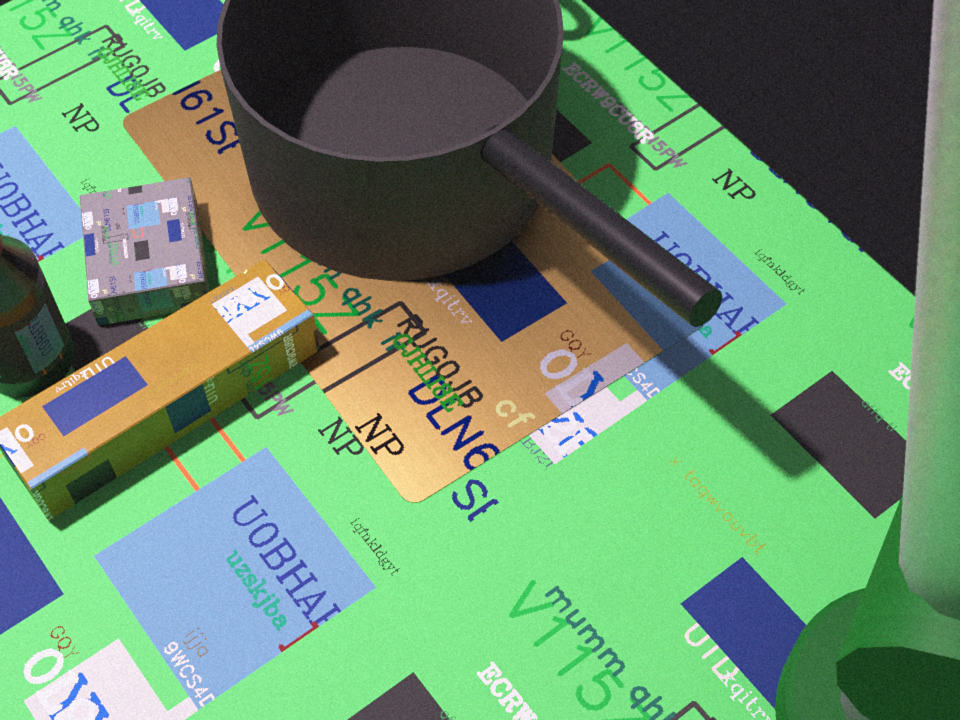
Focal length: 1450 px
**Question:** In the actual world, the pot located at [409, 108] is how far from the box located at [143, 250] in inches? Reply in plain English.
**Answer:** In the real scene, the pot located at [409, 108] and the box located at [143, 250] are separated by 8.0 inches, point to point.

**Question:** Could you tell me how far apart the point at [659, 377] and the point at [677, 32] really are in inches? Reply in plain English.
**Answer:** The distance of the point at [659, 377] from the point at [677, 32] is about 58.6 inches.

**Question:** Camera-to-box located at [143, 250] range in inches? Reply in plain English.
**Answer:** By my estimate, the box located at [143, 250] is 34.0 inches from the camera.

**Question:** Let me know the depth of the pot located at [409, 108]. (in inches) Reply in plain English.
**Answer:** Seen from the camera, the pot located at [409, 108] lies at a depth of 37.5 inches.

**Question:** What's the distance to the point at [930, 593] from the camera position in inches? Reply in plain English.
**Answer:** The point at [930, 593] lies at roughly 21.9 inches from the camera.

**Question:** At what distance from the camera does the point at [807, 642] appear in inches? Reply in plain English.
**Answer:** Measured from the camera, the point at [807, 642] is 28.5 inches away.

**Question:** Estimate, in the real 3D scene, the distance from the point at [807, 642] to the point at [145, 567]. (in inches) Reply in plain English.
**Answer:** Straight-line distance, the point at [807, 642] to the point at [145, 567]: 13.8 inches.

